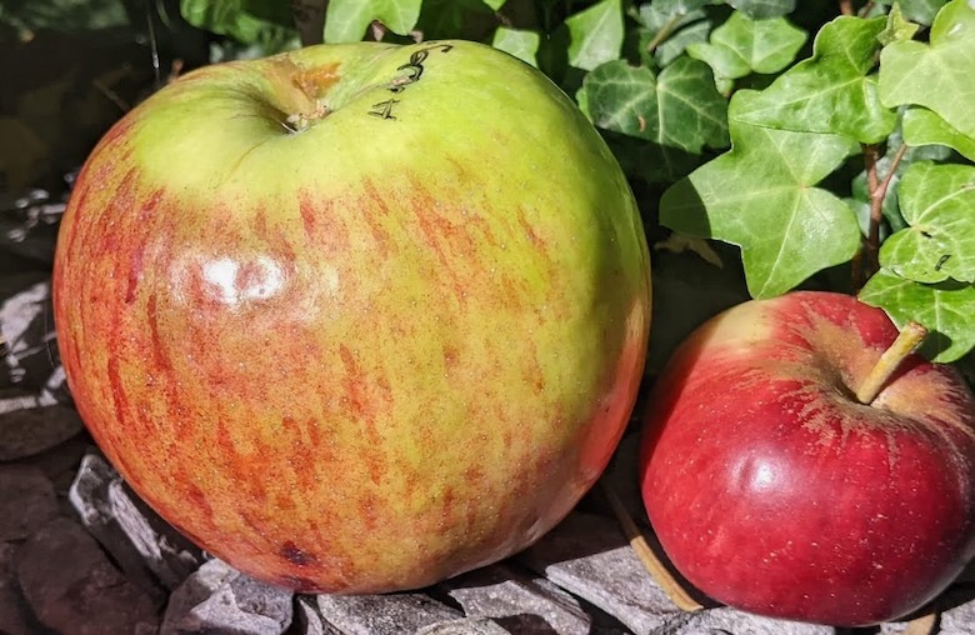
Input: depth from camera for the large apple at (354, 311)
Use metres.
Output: 0.282 metres
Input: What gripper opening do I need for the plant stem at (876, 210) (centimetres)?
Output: 0.3 centimetres
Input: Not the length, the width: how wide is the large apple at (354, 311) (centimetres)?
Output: 10.6 centimetres
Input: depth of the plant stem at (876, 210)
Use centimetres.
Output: 34.0 centimetres
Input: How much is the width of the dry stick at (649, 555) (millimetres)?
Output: 3 millimetres
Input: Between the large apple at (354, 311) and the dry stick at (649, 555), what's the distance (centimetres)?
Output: 9.7 centimetres
